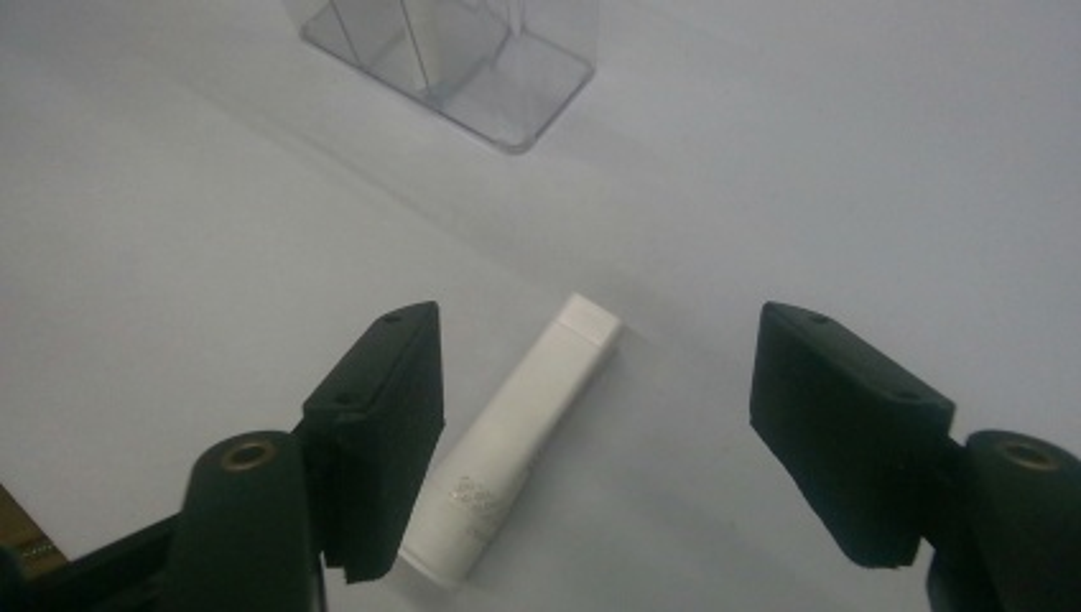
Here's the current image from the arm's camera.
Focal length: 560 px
How much is the width of the white tube-shaped marker seen at x=475, y=483? (Unit: cm) Just the number. Answer: 1.9
wondering how long the white tube-shaped marker seen at x=475, y=483 is
(Unit: cm) Just the number. Answer: 8.7
Work out how far the white tube-shaped marker seen at x=475, y=483 is from the camera's viewpoint. (Unit: cm) Just the number. Answer: 14.8
